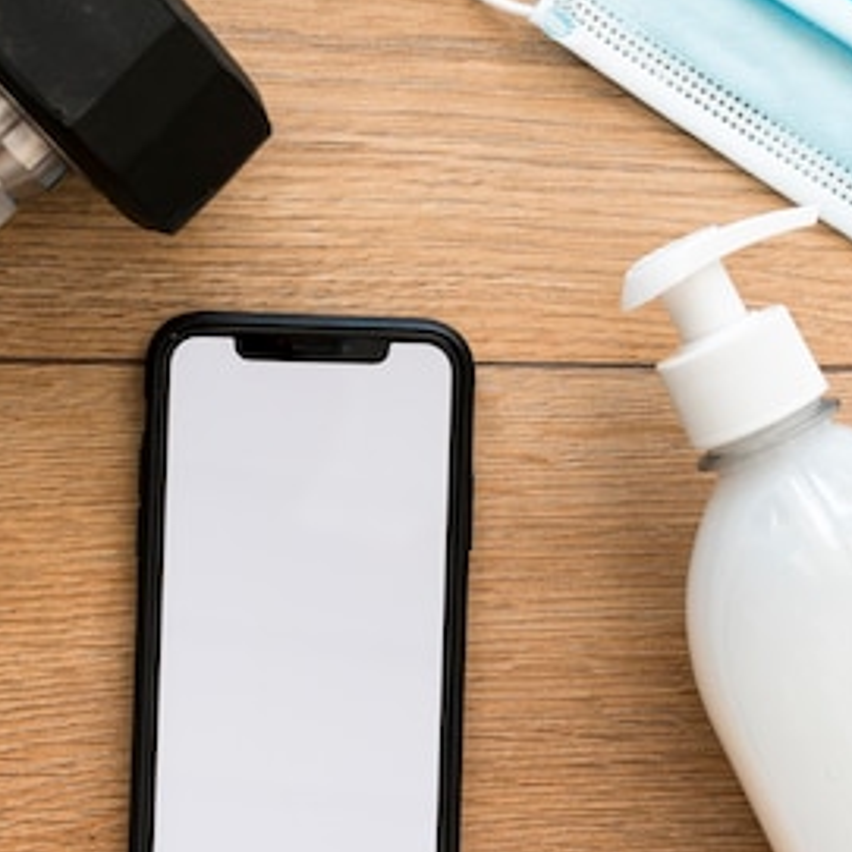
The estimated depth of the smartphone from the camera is 75.4 centimetres.
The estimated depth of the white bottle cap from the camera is 70.4 centimetres.
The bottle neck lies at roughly 71.2 centimetres from the camera.
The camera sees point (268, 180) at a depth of 75.5 centimetres.
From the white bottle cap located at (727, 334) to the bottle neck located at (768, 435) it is 2.5 centimetres.
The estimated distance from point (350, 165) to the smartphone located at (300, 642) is 10.7 centimetres.
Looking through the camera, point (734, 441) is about 71.1 centimetres away.
